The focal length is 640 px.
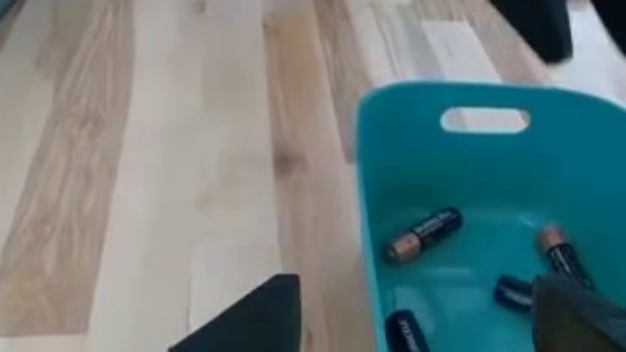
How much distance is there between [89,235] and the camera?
0.324m

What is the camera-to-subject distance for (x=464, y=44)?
507 millimetres

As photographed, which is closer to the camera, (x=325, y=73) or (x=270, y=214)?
(x=270, y=214)

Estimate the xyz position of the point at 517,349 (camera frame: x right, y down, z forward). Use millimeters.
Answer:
(95, 81, 288)

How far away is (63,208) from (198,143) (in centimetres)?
8.6

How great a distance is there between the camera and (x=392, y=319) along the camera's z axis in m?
0.283

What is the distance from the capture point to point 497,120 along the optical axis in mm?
360

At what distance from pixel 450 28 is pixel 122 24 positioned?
0.259 metres

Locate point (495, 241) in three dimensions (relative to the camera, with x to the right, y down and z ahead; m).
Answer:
(0.100, 0.036, 0.340)

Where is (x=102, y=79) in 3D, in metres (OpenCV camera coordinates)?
(-0.137, -0.063, 0.428)

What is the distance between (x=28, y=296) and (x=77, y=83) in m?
0.173

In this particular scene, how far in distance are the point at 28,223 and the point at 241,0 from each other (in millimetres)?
273

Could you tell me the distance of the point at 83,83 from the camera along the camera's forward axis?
1.385ft

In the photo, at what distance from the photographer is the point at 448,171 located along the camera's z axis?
0.338 metres

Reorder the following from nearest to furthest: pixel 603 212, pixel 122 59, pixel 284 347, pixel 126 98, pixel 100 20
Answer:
pixel 284 347
pixel 603 212
pixel 126 98
pixel 122 59
pixel 100 20

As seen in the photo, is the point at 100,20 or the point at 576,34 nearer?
the point at 100,20

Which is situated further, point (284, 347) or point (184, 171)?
point (184, 171)

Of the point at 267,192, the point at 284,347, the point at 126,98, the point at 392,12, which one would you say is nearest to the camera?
the point at 284,347

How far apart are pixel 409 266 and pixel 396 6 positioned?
11.66 inches

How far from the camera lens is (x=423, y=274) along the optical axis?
31.8cm

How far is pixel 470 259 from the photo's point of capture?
0.329m

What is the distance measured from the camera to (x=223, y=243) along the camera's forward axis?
1.076ft

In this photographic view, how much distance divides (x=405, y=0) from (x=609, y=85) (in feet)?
0.608
